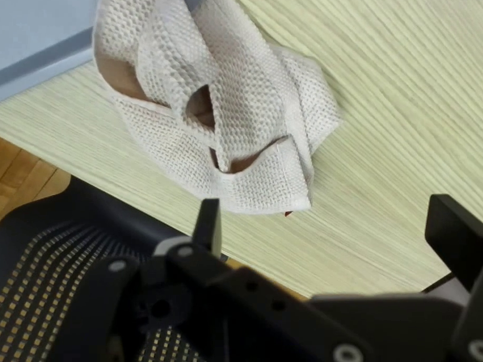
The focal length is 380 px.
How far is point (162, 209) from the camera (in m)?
0.427
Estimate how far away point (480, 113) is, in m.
0.379
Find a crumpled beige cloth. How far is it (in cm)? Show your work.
Position in the image: (248, 104)
Opposite edges: (153, 159), (259, 32)
Size in the image = sqrt((259 - 153)^2 + (159 - 32)^2) = 165 px
True size: about 15.4 cm
Distance from the camera = focal length * true size / size in the image = 380 * 15.4 / 165 = 35.5 cm
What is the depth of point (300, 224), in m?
0.452
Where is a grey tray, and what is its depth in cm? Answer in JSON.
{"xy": [2, 31], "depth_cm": 31.0}
